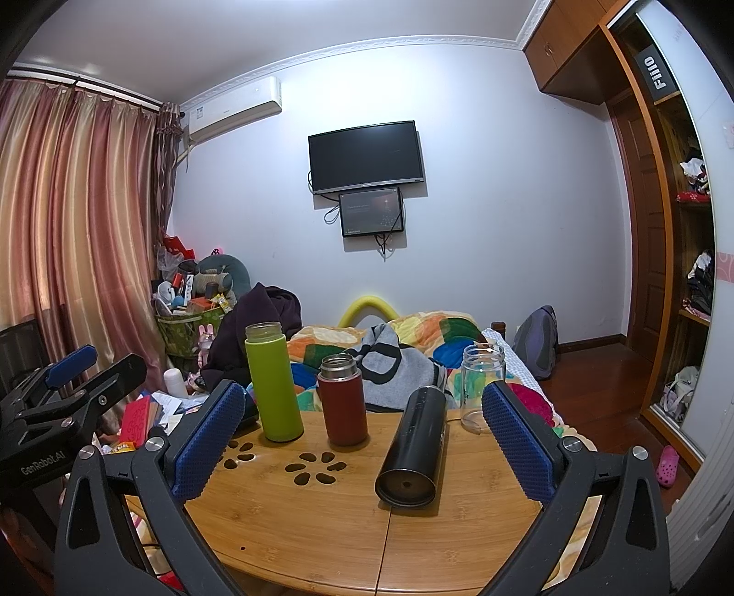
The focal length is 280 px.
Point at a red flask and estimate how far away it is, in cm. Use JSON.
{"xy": [343, 401], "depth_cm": 36.3}
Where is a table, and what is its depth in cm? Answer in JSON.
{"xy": [367, 541], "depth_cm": 20.0}
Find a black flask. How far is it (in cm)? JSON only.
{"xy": [413, 452], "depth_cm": 26.1}
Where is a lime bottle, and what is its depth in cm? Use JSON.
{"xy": [273, 385], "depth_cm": 38.1}
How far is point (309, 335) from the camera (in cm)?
108.5
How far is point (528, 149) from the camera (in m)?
1.532
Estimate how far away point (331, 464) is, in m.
0.332
